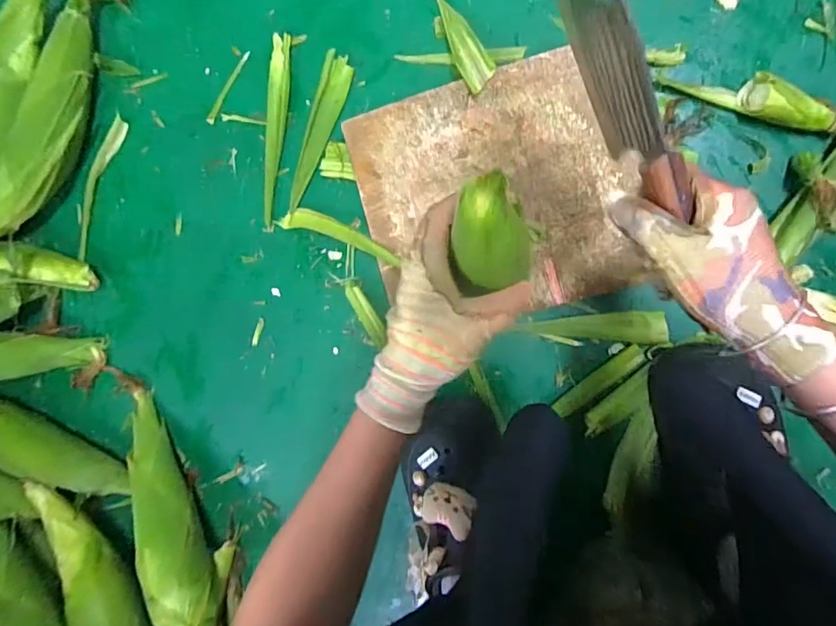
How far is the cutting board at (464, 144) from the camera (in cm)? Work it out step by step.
Opposite edges: (375, 239), (618, 163)
Real span ≈ 27.6 cm
Span in pixels = sqrt((618 - 375)^2 + (239 - 163)^2) = 255 px
Focal length ≈ 480 px
Distance = focal length * real span / span in pixels = 480 * 27.6 / 255 = 52.0 cm
